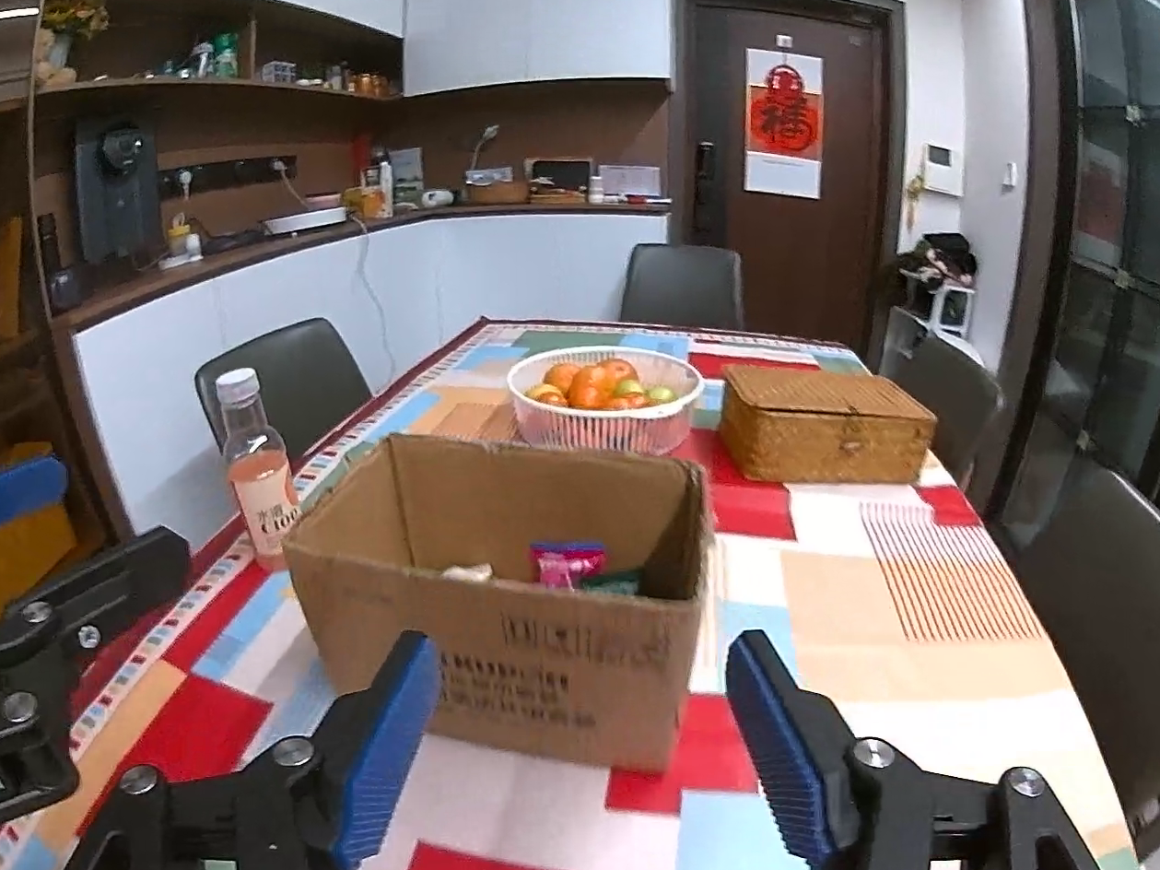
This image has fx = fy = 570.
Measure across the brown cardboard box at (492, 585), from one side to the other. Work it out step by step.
Actual size ≈ 20.4 cm
Opposite edges: (472, 740), (511, 443)
Size in the image = √((511 − 472)² + (740 − 443)²) = 300 px
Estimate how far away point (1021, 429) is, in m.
1.593
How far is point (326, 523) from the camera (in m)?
0.337
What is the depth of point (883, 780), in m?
0.071
